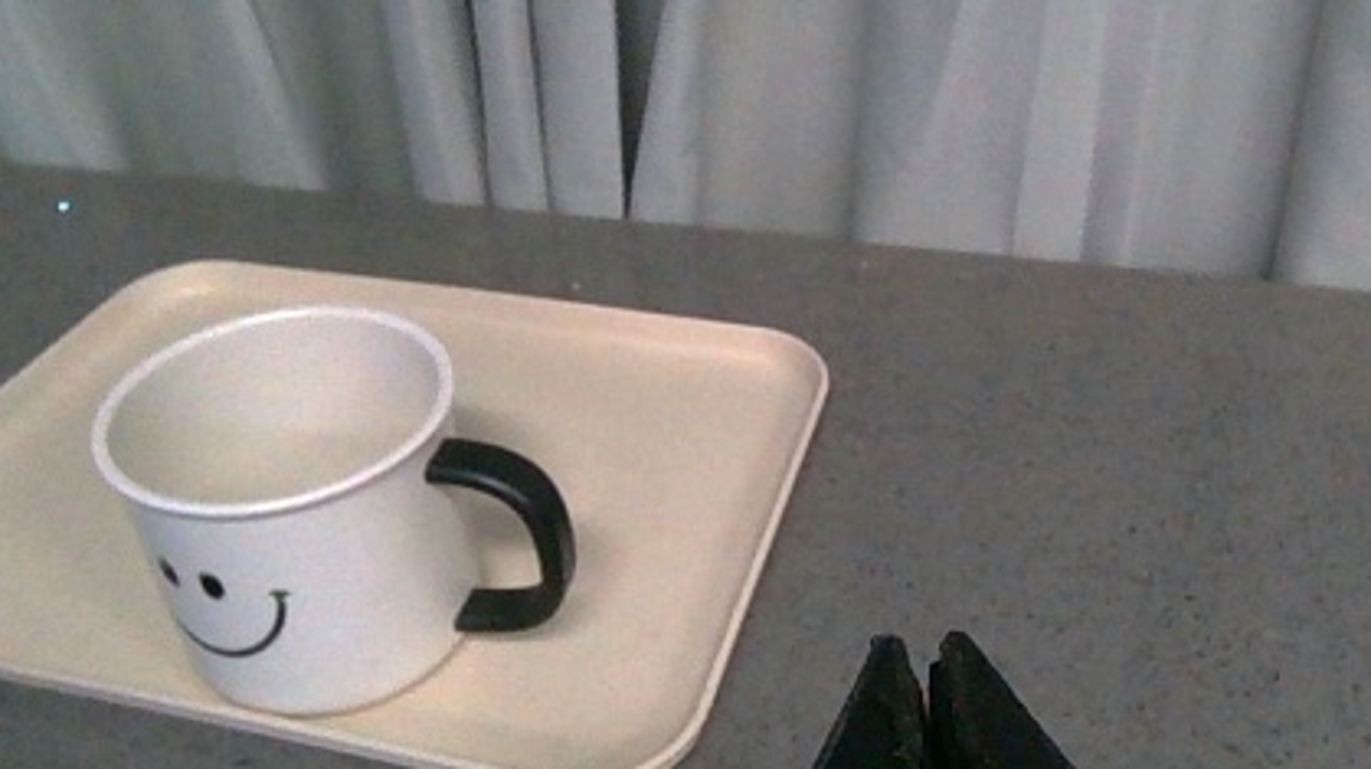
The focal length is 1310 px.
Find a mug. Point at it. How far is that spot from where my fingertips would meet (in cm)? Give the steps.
Where the fingertips would meet: at (921, 674), depth ≈ 10.0 cm
Mug: at (283, 463), depth ≈ 39.7 cm
Ahead = object depth − fingertip depth = 39.7 − 10.0 = 29.7 cm
Right of the fingertips ≈ -17.2 cm
Down from the fingertips ≈ 0.2 cm
Total distance = √(ahead² + right² + down²) = √(29.7² + (-17.2)² + 0.2²) = 34.3 cm
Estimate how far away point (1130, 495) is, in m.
0.457
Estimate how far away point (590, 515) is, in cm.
44.7
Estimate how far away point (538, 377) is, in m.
0.518
